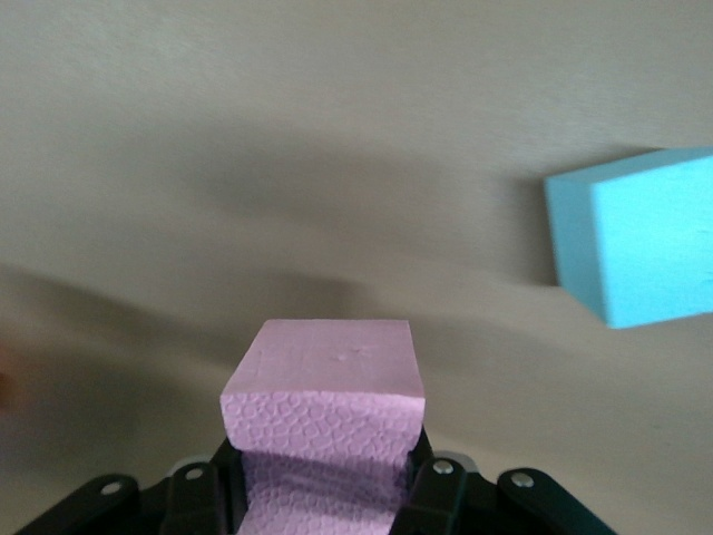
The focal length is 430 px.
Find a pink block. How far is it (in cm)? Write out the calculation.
Location: (323, 401)
Edge pixels: (225, 427), (420, 427)
Apparent span = 420 − 225 = 195 px
True span ≈ 5.4 cm
Distance from the camera = focal length × true span / apparent span = 430 × 5.4 / 195 = 11.9 cm
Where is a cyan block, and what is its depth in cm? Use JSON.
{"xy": [632, 217], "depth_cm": 15.7}
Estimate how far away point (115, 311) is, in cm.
26.9
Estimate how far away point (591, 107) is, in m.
0.206
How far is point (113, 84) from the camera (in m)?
0.236
